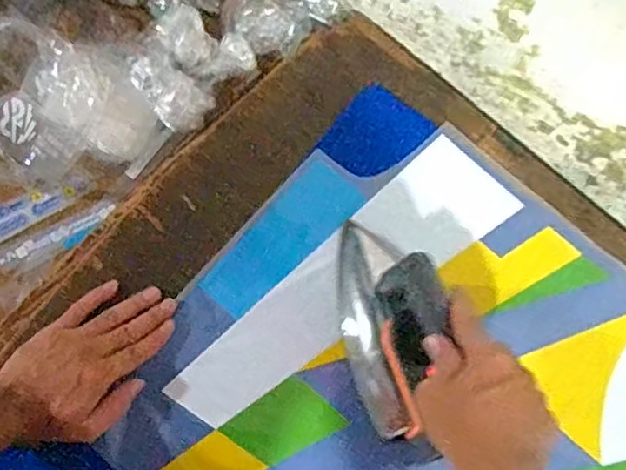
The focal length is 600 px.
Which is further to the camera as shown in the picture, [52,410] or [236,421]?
[236,421]

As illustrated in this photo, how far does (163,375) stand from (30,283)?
0.557ft

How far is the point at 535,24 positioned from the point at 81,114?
1.368 ft

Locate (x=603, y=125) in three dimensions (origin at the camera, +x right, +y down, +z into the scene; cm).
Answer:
(26.2, -9.5, 65.7)

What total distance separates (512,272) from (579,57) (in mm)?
197

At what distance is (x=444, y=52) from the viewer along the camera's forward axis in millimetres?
700

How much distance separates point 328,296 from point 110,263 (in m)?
0.213

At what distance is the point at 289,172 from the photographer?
2.052ft

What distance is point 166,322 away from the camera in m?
0.539

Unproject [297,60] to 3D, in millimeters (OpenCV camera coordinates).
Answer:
(-22, -176, 661)

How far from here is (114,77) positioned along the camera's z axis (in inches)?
25.16

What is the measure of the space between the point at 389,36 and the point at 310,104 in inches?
5.13

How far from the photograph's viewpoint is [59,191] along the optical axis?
590 millimetres

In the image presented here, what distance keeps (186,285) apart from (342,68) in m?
0.279

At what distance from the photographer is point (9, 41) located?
591mm

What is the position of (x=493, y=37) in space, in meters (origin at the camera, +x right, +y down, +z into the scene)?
(0.161, -0.181, 0.652)

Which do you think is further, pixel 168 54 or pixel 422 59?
pixel 422 59

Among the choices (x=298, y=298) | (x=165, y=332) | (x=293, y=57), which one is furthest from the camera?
(x=293, y=57)

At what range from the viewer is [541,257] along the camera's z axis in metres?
0.664

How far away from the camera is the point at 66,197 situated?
1.940ft

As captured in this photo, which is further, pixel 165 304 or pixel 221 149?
pixel 221 149

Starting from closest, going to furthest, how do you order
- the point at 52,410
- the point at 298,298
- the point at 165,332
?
the point at 52,410 < the point at 165,332 < the point at 298,298

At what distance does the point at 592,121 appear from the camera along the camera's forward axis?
0.661 metres
